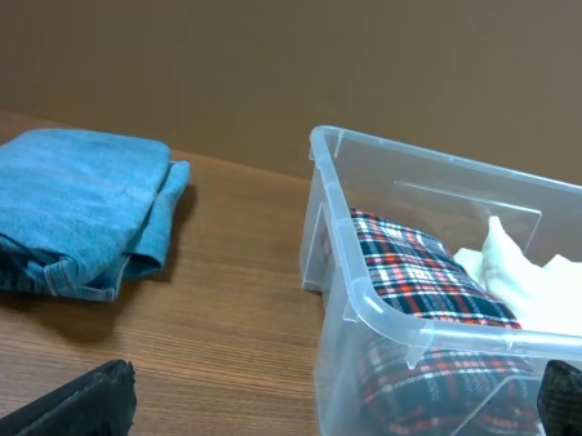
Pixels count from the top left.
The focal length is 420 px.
For the white garment at (573,298) to get to the plaid garment at (421,400), it must be dragged across the image to the left.
To reach the white garment at (573,298), the container at (432,191) would have to move horizontally in the image, toward the right.
Against the plaid garment at (421,400), in depth from the camera, the container at (432,191) is farther.
